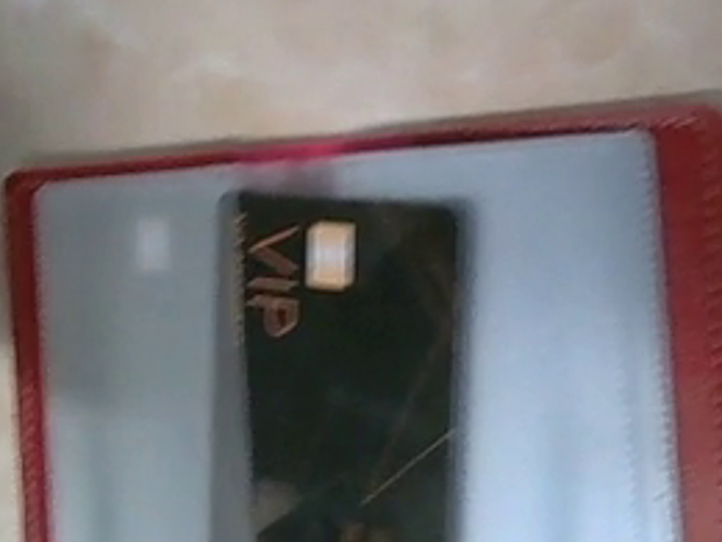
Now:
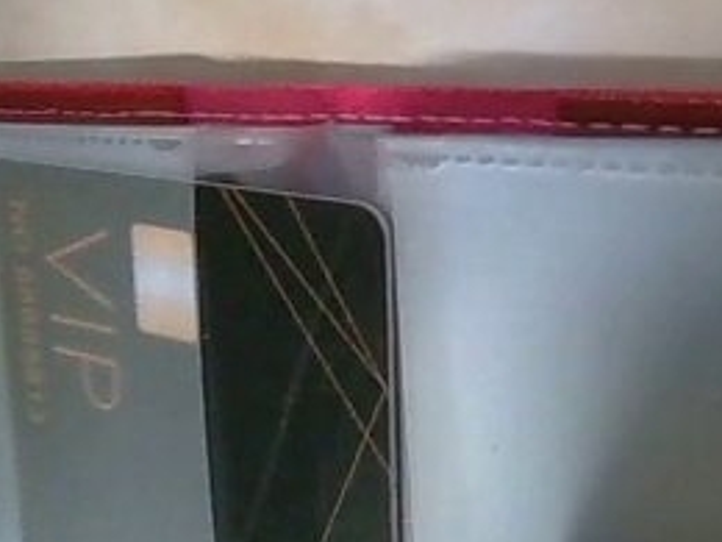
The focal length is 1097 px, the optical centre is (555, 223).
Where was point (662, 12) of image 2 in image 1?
[441, 108]
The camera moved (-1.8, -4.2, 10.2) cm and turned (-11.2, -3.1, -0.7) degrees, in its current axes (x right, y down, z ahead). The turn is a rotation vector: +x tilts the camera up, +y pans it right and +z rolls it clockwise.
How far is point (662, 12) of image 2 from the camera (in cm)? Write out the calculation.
Same point in image 1: (441, 108)
Lens distortion: small
Corrected for the turn = (441, 108) rotated by (11.2, 3.1, 0.7) degrees = (500, -116)
Disparity in x = 500 - 662 = -162 px
Pixels from centre = 500 - 555 = -55 px
Depth = (focal length * move right - pixels from centre * move ahead) / disparity = (1097 * (-1.8) - (-55) * 10.2) / (-162) = (-1974.6 - (-561)) / (-162) = -1413.6 / (-162) = 8.7 cm
